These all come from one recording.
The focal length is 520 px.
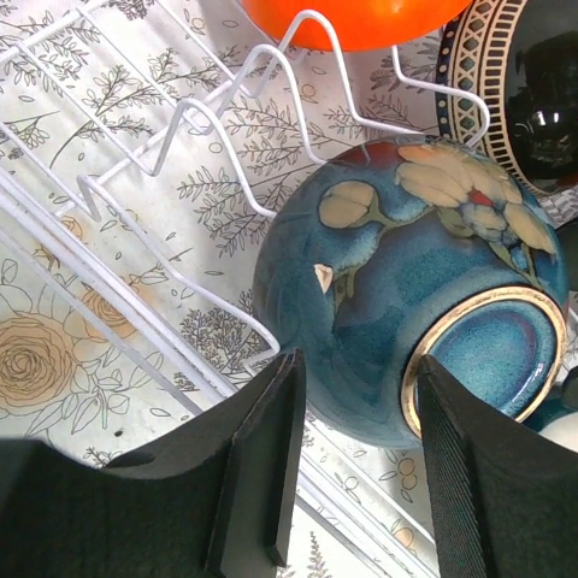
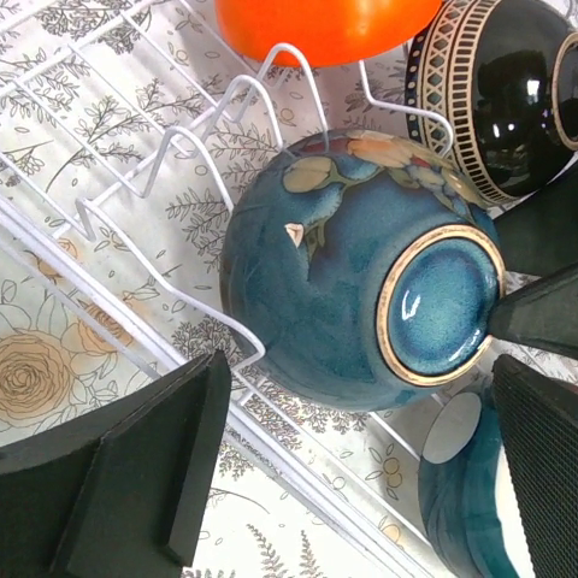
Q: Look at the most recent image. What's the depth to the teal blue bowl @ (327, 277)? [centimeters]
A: It's roughly 17.4 cm from the lens.
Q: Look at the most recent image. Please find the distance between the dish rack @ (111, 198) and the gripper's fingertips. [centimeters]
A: 17.8 cm.
